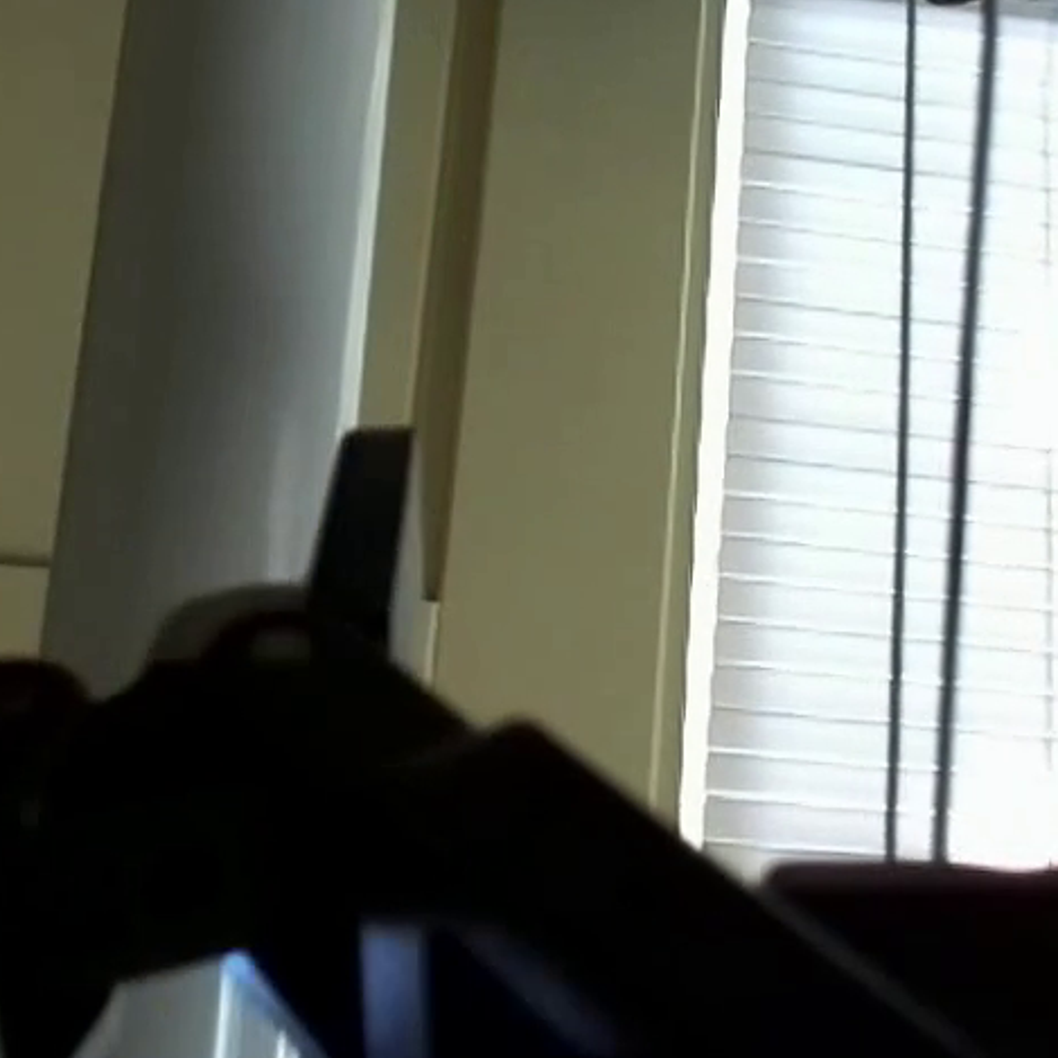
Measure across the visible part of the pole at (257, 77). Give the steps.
Actual size ≈ 3.5 cm
Edges: (122, 59), (379, 94)
Apparent size = √((379 − 122)² + (94 − 59)²) = 259 px
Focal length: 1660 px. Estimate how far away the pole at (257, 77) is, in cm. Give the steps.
Depth = focal length × actual size ÷ apparent size = 1660 × 3.5 ÷ 259 = 22.4 cm
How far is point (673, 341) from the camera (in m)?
0.83
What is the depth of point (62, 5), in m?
0.88
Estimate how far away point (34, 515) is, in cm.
80.8
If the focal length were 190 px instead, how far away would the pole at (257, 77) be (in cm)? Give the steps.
Depth = focal length × actual size ÷ apparent size = 190 × 3.5 ÷ 259 = 2.6 cm
